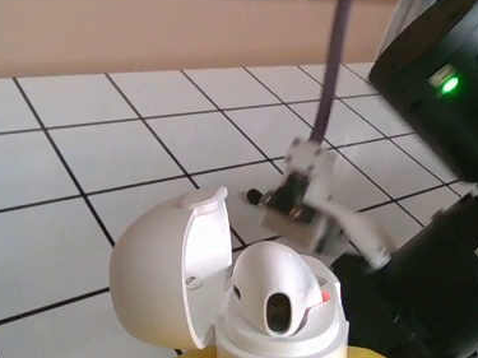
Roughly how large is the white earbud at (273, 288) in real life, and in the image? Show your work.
Physical span ≈ 1.3 cm
Edge pixels: (241, 256), (302, 317)
Apparent span = √((302 − 241)² + (317 − 256)²) = 86 px
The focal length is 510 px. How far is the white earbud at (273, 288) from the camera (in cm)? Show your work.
Distance from the camera = focal length × physical span ÷ apparent span = 510 × 1.3 ÷ 86 = 7.7 cm
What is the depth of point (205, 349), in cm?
8.3
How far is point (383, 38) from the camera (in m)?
0.882
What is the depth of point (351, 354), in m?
0.086
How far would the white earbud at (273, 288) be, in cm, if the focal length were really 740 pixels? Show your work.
Distance from the camera = focal length × physical span ÷ apparent span = 740 × 1.3 ÷ 86 = 11.2 cm
